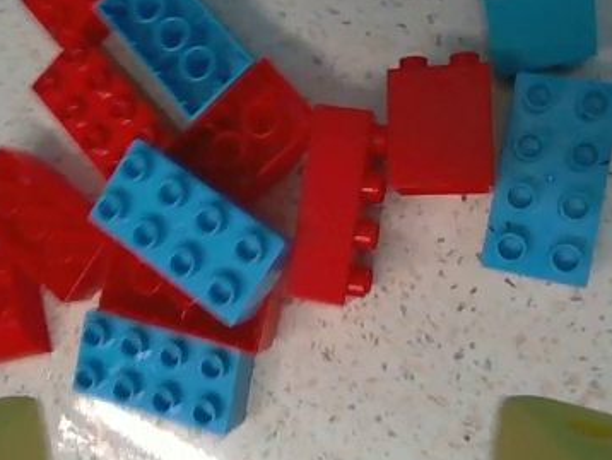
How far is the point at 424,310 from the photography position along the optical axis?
239mm

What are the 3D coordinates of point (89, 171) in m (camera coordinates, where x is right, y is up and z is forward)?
(-0.090, 0.024, 0.273)

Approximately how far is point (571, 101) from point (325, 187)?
0.08 metres

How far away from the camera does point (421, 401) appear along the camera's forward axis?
239 mm

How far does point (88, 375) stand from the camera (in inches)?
9.82

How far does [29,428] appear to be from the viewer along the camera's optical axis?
87 millimetres

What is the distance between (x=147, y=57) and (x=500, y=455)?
19.9 centimetres

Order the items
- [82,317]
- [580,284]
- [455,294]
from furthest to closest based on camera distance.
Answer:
[82,317], [455,294], [580,284]

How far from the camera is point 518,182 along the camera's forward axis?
21.2 cm

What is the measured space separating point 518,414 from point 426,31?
0.18 meters

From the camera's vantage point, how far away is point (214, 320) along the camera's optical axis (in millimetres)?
237

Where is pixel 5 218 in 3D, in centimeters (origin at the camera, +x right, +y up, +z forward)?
(-11.9, 0.5, 25.8)

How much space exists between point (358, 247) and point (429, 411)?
0.213 ft

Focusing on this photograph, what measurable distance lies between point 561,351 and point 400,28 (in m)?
0.12

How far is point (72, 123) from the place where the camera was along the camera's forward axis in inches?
10.04

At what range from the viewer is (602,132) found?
0.21 m

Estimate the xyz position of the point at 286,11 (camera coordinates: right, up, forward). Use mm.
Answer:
(-8, 85, 254)

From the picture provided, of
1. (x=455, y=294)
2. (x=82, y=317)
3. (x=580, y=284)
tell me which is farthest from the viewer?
(x=82, y=317)

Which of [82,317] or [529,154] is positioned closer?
[529,154]

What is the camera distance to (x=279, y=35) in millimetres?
255

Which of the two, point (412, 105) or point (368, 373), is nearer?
point (412, 105)

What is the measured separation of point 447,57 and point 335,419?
0.445ft
